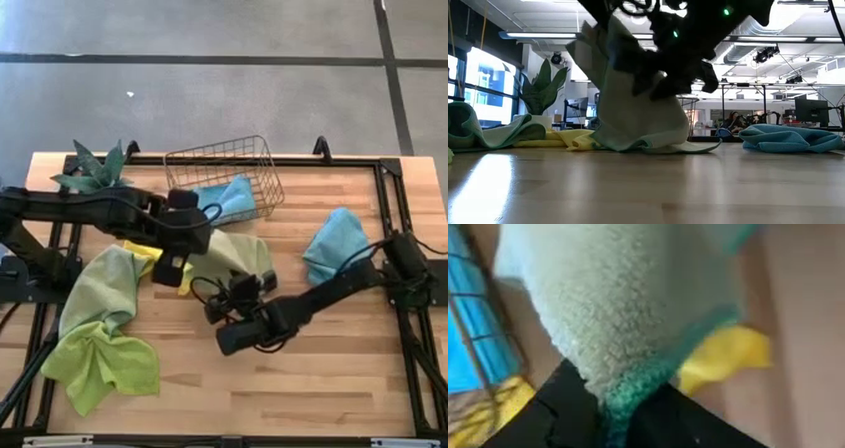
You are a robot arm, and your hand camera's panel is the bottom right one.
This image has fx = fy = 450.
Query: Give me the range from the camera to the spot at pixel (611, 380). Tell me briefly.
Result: The spot at pixel (611, 380) sits 0.087 m from the camera.
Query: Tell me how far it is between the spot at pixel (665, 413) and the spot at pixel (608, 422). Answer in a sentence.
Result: The distance of the spot at pixel (665, 413) from the spot at pixel (608, 422) is about 0.012 m.
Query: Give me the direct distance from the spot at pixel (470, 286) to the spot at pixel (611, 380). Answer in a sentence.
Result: The distance from the spot at pixel (470, 286) to the spot at pixel (611, 380) is 0.254 m.
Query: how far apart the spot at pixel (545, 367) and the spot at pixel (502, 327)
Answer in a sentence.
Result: The spot at pixel (545, 367) and the spot at pixel (502, 327) sit about 0.046 m from each other.
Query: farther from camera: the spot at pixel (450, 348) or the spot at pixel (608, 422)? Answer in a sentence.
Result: As for the spot at pixel (450, 348) and the spot at pixel (608, 422), the farther away is the spot at pixel (450, 348).
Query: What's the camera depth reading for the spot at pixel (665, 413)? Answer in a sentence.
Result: The image puts the spot at pixel (665, 413) at a depth of 0.073 m.
